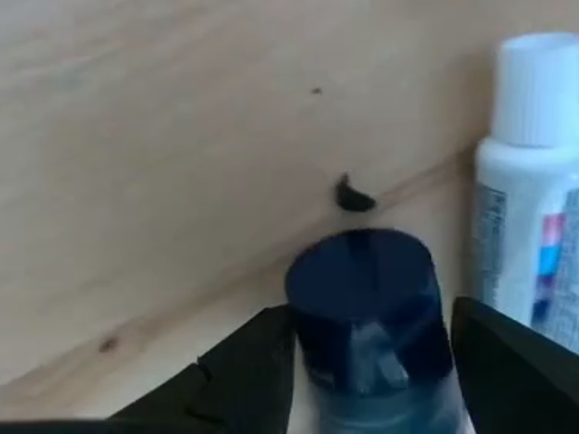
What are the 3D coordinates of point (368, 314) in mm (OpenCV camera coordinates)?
(14, 18, 88)

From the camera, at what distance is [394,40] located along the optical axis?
99 mm

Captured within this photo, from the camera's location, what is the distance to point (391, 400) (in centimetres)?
9.3

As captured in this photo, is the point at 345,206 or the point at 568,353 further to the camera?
the point at 345,206

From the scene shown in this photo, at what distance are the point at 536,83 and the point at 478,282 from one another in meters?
0.04

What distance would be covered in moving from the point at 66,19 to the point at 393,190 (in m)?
0.07

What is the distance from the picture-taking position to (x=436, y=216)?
0.11 meters

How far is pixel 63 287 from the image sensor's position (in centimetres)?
10.0

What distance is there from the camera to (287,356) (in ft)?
0.30

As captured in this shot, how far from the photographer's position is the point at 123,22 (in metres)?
0.09

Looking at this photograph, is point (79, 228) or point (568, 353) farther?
point (79, 228)

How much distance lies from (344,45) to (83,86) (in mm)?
48

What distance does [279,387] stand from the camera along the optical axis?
8.5cm

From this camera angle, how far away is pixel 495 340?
0.268 feet

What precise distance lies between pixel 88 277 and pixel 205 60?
4.8 cm

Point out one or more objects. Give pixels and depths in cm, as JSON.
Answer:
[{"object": "thin white tube", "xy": [536, 210], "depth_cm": 9.6}, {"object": "round dark cap", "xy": [364, 288], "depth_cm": 9.4}]

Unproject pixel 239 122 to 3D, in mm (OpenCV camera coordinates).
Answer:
(-9, -18, 98)

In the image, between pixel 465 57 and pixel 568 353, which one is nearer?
pixel 568 353
